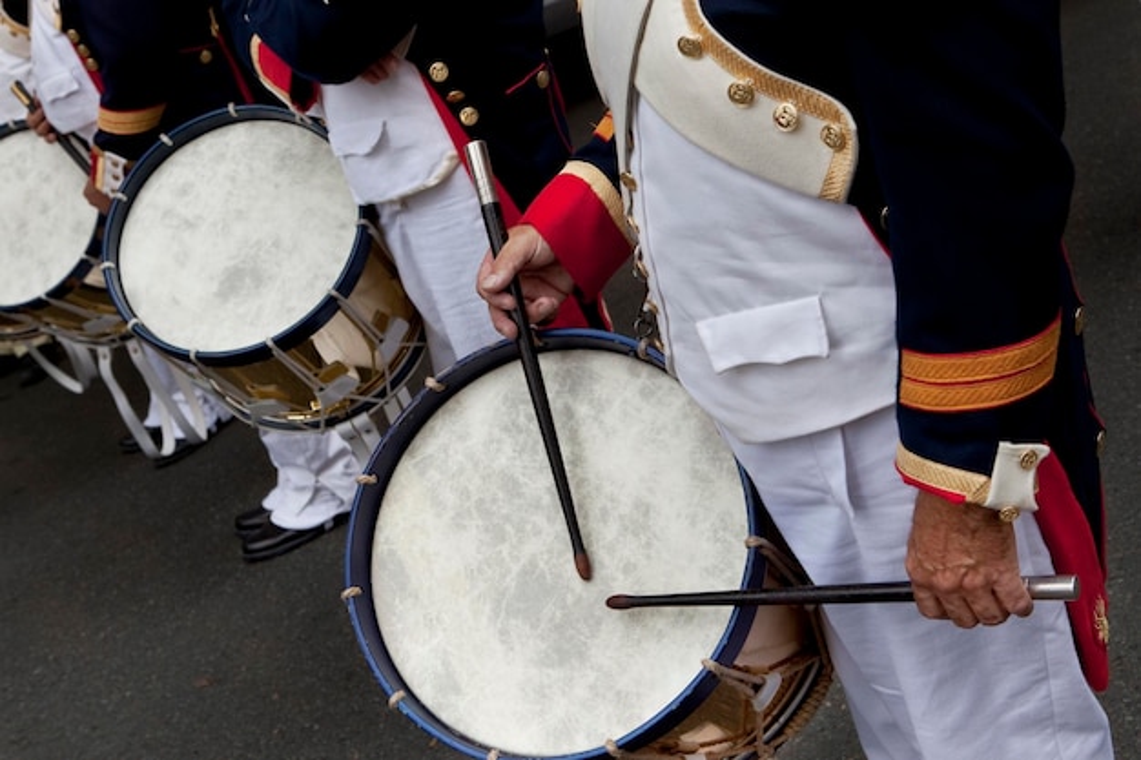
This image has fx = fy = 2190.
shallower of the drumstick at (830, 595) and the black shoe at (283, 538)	drumstick
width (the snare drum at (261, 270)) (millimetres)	322
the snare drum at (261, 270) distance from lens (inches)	115
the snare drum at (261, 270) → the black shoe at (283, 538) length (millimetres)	895
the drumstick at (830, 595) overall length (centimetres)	44
